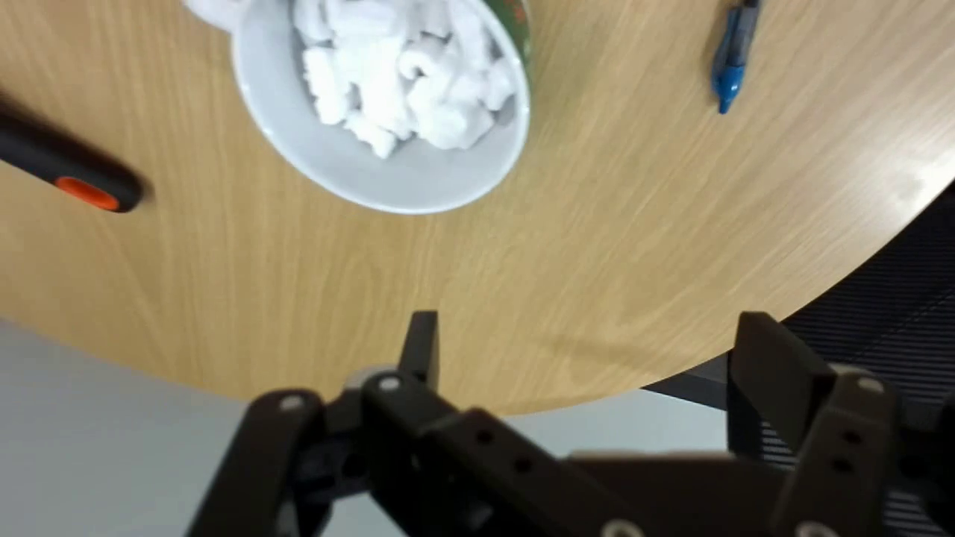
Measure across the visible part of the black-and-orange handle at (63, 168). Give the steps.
Physical size ≈ 3.2 cm
Edge pixels: (55, 185), (77, 141)
Size in the image = √((77 − 55)² + (185 − 141)²) = 49 px
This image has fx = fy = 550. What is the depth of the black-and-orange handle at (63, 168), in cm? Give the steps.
Depth = focal length × physical size ÷ size in the image = 550 × 3.2 ÷ 49 = 35.9 cm
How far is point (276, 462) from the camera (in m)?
0.091
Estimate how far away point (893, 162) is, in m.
0.308
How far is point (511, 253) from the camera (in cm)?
40.1
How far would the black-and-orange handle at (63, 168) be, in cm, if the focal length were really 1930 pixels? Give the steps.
Depth = focal length × physical size ÷ size in the image = 1930 × 3.2 ÷ 49 = 126.0 cm
